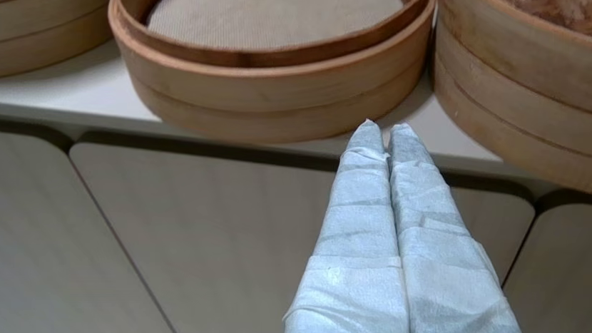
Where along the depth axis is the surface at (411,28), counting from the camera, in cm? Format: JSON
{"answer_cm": 31.9}
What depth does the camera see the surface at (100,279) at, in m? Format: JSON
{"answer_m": 0.591}
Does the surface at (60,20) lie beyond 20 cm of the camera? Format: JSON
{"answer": true}
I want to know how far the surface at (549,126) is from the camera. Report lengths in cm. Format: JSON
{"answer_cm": 26.7}
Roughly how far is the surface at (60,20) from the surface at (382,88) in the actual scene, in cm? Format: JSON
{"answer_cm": 28.3}
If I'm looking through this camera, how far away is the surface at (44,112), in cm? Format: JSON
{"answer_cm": 39.3}
